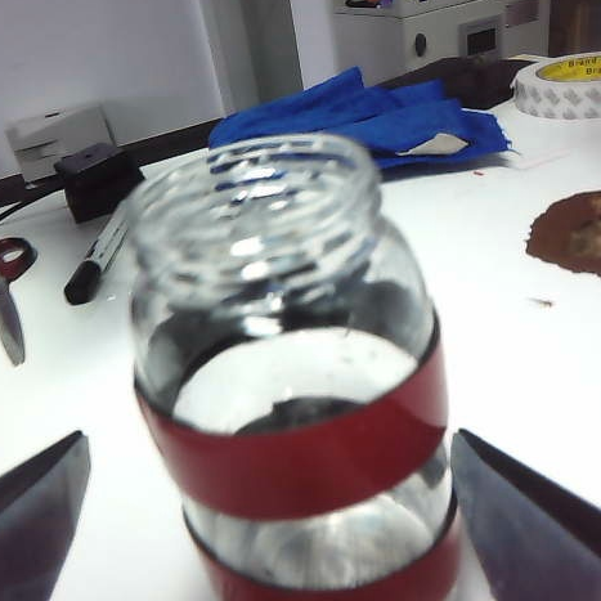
[INFO] the marker horizontal side vs hand: Left
[INFO] approach-axis distance from the jaw tips to the marker: 242 millimeters
[INFO] the bottle at pixel (264, 411) left/right from fingers: 10 millimeters right
[INFO] required vertical end effector shift to the bottle at pixel (264, 411), wrist frame: 14 millimeters up
[INFO] TCP to the bottle at pixel (264, 411) along tool axis: 10 millimeters
